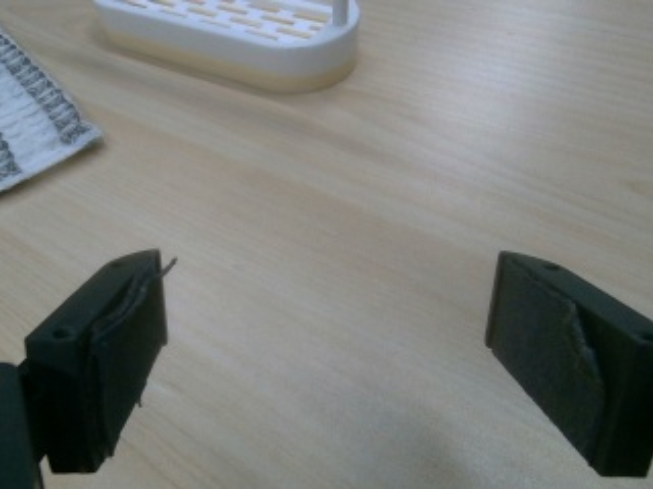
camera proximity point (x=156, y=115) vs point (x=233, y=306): point (x=233, y=306)
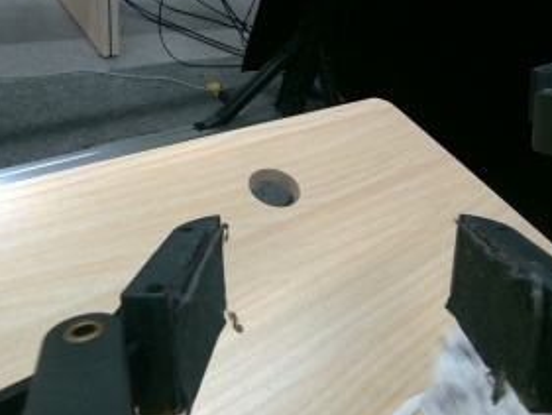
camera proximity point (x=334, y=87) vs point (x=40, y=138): point (x=40, y=138)
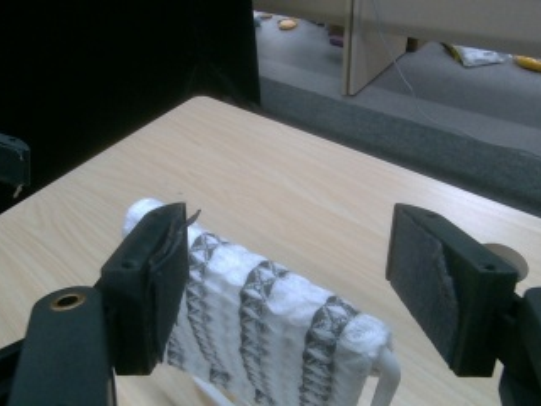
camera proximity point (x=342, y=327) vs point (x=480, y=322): point (x=480, y=322)
